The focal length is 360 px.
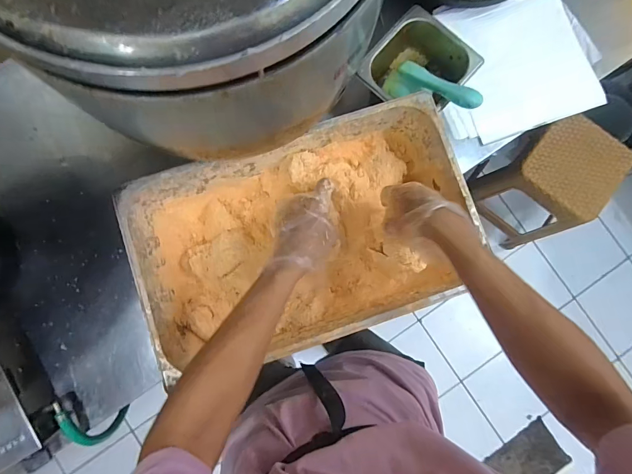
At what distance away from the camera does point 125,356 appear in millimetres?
669

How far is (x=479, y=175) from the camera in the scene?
1.59 metres

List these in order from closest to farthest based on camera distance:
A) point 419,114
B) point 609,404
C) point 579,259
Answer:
point 609,404 → point 419,114 → point 579,259

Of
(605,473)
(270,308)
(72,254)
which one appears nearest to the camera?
(605,473)

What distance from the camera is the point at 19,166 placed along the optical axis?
685 mm

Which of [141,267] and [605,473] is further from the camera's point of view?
[141,267]

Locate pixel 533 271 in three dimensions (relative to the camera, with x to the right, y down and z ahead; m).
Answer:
(1.016, 0.163, 1.673)

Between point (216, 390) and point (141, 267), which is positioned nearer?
point (216, 390)

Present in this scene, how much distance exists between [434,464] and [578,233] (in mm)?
1695

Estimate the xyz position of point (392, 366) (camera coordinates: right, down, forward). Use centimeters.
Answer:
(12.1, 20.5, 56.9)

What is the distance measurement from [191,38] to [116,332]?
23.10 inches

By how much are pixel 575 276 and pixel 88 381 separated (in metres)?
1.84

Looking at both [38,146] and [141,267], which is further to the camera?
[38,146]

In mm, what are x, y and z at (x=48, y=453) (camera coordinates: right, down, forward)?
(-462, 374, 619)

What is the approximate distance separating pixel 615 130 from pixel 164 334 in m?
1.71

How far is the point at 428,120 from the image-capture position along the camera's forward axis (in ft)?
1.90

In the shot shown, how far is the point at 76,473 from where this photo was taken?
1.58m

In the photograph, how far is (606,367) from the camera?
0.34 m

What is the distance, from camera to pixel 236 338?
39.9 cm

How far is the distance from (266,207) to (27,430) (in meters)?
0.54

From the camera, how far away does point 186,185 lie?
0.61 metres

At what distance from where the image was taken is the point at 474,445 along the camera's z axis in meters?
1.55

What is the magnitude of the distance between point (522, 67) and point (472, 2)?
0.597 ft
